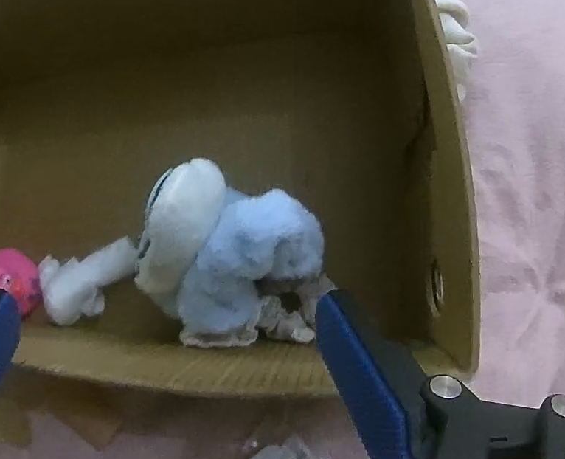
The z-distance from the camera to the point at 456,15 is 10.3 inches.
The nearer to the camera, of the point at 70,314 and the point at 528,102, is the point at 70,314.
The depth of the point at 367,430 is 3.4 inches.
